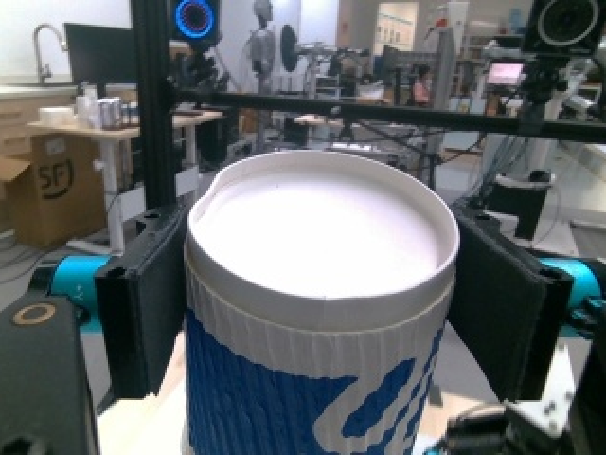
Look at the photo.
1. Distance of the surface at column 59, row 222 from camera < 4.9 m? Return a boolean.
true
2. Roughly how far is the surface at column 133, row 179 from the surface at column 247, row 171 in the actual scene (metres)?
2.35 m
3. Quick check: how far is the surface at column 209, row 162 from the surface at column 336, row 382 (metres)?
4.17 m
